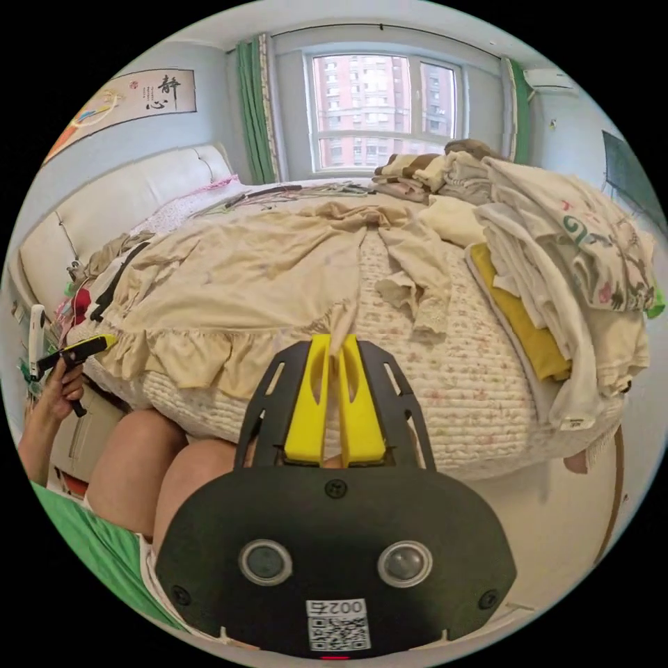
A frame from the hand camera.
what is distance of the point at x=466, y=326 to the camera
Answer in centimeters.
Roughly 25.4 cm.
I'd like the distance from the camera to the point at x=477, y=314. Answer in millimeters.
Estimated at 271 mm.
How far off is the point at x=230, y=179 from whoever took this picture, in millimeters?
I'd say 1507 mm.
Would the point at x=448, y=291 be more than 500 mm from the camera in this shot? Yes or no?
No
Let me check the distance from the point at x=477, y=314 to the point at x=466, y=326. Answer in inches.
Looks like 1.9 in.
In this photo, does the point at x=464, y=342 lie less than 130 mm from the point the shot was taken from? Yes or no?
No
